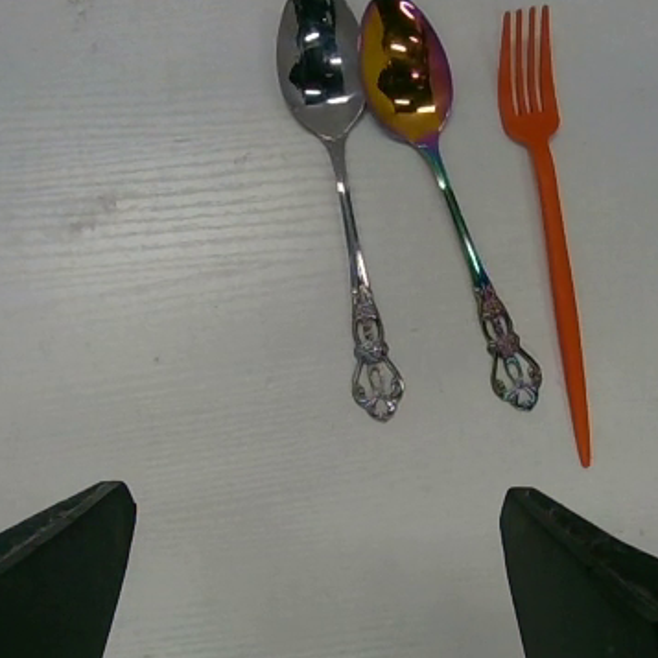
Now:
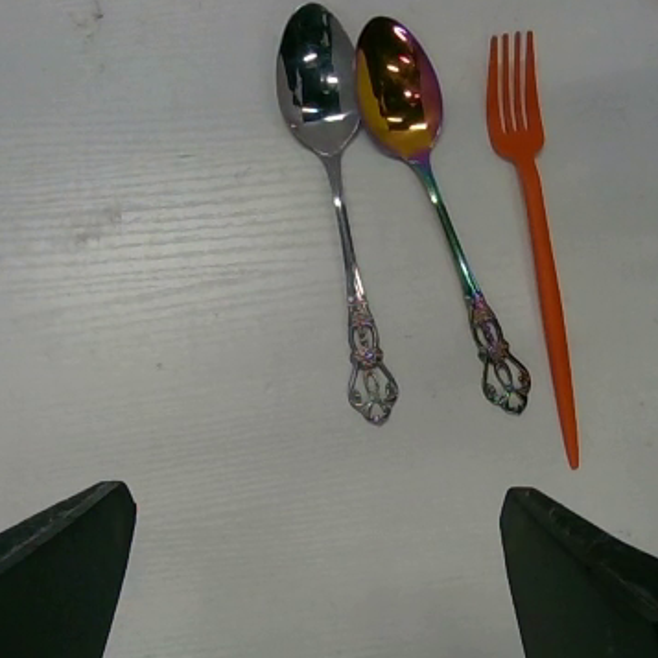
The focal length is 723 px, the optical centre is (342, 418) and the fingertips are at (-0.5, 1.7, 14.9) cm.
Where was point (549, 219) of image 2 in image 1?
[563, 207]
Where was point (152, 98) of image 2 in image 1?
[147, 79]
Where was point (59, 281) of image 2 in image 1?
[53, 272]
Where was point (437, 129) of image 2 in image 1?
[446, 112]
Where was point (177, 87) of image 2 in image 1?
[173, 68]
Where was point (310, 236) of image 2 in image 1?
[312, 225]
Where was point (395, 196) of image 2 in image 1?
[401, 182]
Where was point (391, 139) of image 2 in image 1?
[398, 122]
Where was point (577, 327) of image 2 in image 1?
[591, 320]
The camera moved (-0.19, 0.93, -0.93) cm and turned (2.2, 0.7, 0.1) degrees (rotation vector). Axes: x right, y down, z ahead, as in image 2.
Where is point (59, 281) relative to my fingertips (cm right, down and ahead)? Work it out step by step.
Match in image 1: (53, 272)
Lens distortion: small
Corrected for the turn = (53, 272) rotated by (-2.2, -0.7, -0.1) degrees = (45, 301)
Shift in y = 301 − 281 = 20 px
Pixels from centre = 301 − 418 = -117 px
Depth = (focal length × move down − pixels from centre × move ahead) / shift = (723 × 0.93 − (-117) × (-0.93)) / 20 = (672.39 − 108.81) / 20 = 563.58 / 20 = 28.2 cm
Right of the camera = (x − centre x) × depth / focal length = (59 − 342) × 28.2 / 723 = -11.0 cm
Down from the camera = (y − centre y) × depth / focal length = (281 − 418) × 28.2 / 723 = -5.3 cm
From the fingertips = (right, down, depth) − fingertips = (-11.0, -5.3, 28.2) − (-0.5, 1.7, 14.9) = (-10.5, -7.0, 13.3) cm
Would the fingertips close on that exact spot? no
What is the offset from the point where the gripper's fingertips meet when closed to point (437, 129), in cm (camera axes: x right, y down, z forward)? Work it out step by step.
Match in image 1: (446, 112)
Lens distortion: small, but the parallax is too slight for a reliable depth
Depth by eye ≈ 28.8 cm
Right of the camera = (x − centre x) × depth / focal length = (437 − 342) × 28.8 / 723 = 3.8 cm
Down from the camera = (y − centre y) × depth / focal length = (129 − 418) × 28.8 / 723 = -11.5 cm
From the fingertips = (right, down, depth) − fingertips = (3.8, -11.5, 28.8) − (-0.5, 1.7, 14.9) = (4.3, -13.2, 13.9) cm
Would the fingertips close on that exact spot? no
